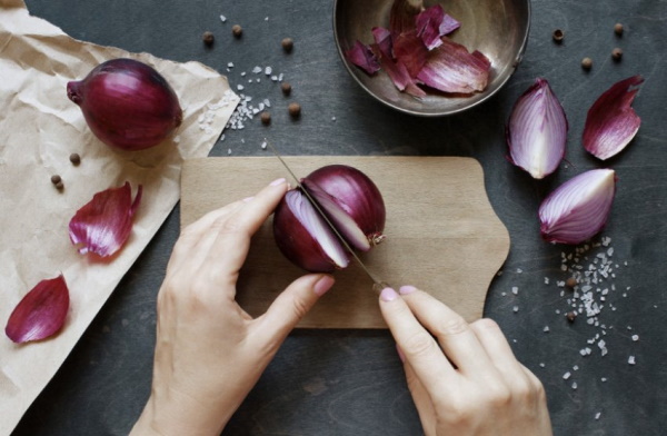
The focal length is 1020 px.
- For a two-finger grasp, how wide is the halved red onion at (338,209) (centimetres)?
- About 7.8 centimeters.
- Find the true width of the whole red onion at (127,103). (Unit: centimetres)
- Best guess: 6.2 centimeters.
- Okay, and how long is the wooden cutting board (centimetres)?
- My estimate is 24.0 centimeters.
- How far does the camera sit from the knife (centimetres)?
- The depth is 69.4 centimeters.
